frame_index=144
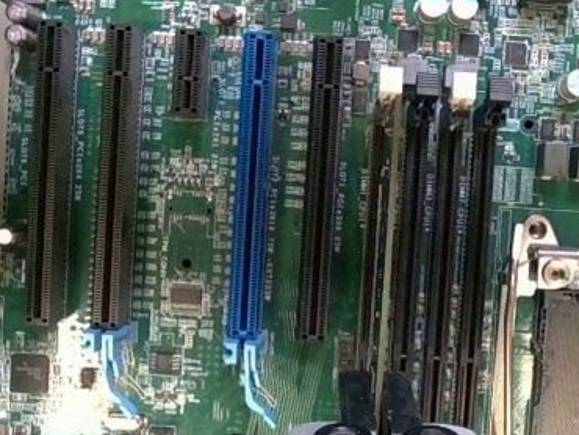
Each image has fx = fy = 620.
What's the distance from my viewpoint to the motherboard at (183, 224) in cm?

18.9

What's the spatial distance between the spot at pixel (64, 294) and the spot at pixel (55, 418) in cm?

3.9

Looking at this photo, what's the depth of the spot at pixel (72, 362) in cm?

19.2

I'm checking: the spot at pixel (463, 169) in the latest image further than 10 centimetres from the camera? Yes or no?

Yes.

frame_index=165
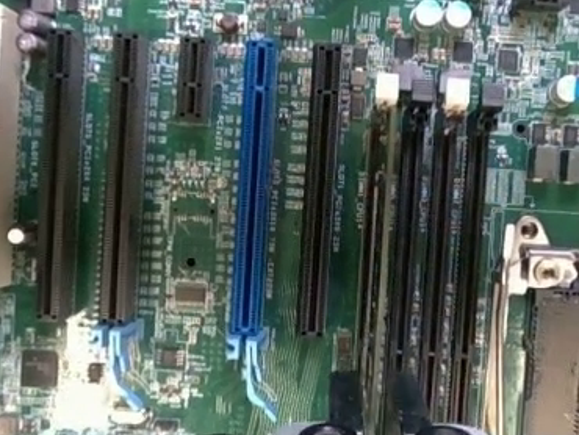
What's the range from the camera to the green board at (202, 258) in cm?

19.7

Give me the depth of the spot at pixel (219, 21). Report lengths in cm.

19.2

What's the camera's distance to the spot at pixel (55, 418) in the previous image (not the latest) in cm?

19.3

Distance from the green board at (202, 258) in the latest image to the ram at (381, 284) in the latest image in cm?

5.7

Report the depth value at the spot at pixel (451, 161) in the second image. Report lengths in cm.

18.8

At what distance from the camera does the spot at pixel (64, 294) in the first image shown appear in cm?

19.0

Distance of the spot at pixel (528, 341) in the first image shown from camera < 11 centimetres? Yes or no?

No.

